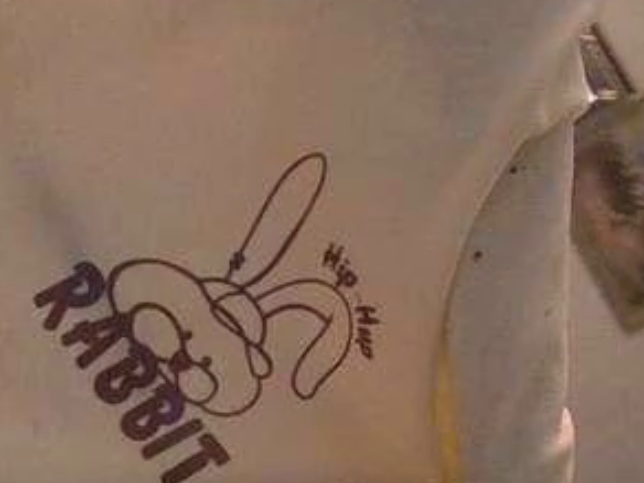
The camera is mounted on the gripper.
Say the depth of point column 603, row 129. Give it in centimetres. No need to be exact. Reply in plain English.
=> Point column 603, row 129 appears at a camera distance of 346 centimetres.
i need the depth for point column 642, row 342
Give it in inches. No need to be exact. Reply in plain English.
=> The estimated depth of point column 642, row 342 from the camera is 134 inches.
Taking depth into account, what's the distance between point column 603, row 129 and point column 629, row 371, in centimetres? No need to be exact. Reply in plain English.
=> A string stretched from point column 603, row 129 to point column 629, row 371 would measure 101 centimetres.
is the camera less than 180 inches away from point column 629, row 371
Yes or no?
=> yes
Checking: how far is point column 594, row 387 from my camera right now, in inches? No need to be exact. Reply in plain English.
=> Point column 594, row 387 has a depth from the camera of 135 inches.
